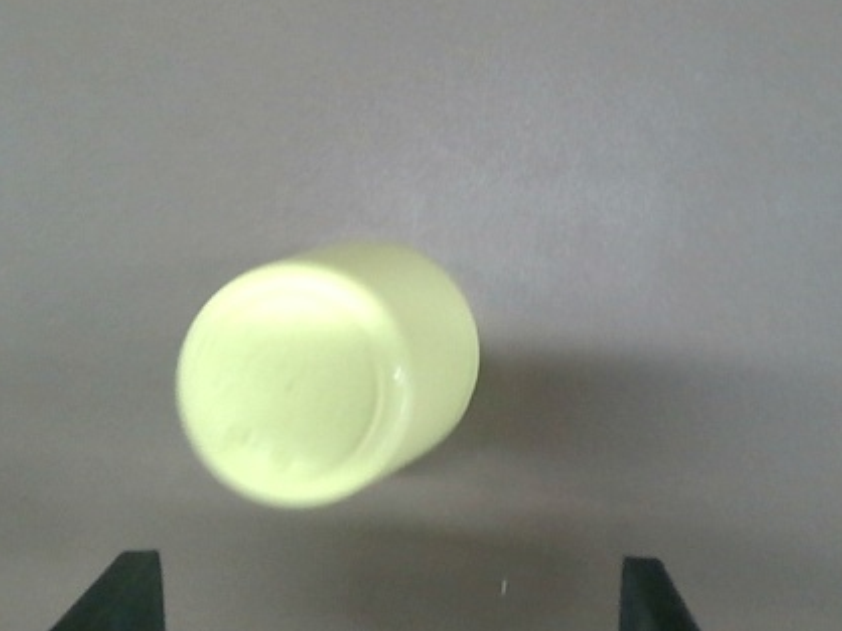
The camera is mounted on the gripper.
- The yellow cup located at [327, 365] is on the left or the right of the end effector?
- For the yellow cup located at [327, 365], it's left.
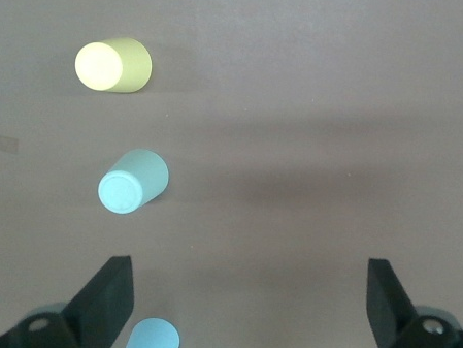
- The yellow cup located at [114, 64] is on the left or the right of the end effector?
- For the yellow cup located at [114, 64], it's left.
